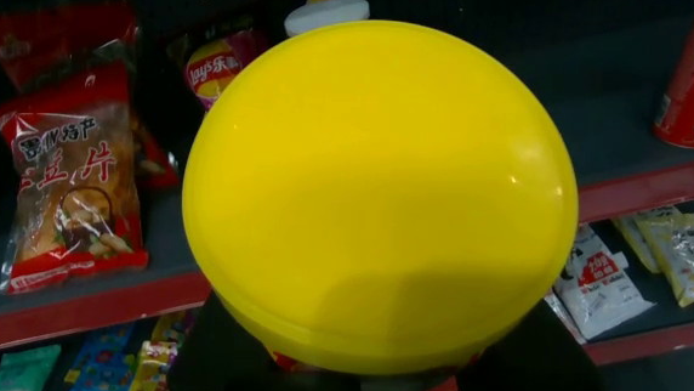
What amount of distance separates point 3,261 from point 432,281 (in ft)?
2.128

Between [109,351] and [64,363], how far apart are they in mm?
166

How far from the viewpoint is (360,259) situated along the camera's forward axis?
0.061 meters

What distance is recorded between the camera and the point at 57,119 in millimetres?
480

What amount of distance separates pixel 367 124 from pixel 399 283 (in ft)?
0.094

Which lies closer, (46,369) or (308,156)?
(308,156)

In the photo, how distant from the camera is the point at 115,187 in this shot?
1.497ft

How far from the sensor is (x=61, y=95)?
49.2 cm

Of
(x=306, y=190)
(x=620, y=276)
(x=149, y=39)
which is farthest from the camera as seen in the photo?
(x=620, y=276)

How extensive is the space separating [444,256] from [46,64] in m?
0.672

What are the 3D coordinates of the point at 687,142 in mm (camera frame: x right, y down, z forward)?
(355, -55, 426)

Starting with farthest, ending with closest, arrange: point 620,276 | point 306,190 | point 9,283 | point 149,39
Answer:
point 620,276 > point 149,39 > point 9,283 > point 306,190

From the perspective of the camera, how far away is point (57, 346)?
2.937 feet

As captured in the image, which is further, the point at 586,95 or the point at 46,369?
the point at 46,369

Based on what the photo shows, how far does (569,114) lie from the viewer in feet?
1.640

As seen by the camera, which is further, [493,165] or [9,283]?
[9,283]

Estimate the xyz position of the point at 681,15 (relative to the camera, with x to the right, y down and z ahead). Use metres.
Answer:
(0.493, -0.267, 0.608)

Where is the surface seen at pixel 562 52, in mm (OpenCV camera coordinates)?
(319, -211, 599)

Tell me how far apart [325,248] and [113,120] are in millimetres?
521

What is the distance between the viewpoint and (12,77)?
541 mm

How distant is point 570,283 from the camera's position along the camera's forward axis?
73.5cm

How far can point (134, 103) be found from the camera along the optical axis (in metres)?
0.527

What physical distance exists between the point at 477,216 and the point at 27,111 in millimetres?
616
